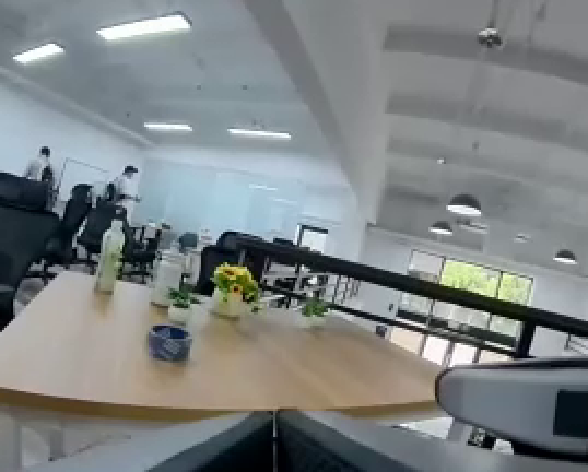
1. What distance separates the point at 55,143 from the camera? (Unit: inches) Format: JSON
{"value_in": 189.6}
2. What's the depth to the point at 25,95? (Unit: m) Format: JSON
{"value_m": 4.217}
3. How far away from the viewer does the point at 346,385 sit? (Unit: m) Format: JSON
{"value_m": 0.688}
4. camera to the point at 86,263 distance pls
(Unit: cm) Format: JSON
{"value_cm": 393.9}
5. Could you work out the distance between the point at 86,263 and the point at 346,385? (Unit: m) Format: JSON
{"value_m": 4.354}
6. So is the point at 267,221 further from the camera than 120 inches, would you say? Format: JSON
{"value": true}
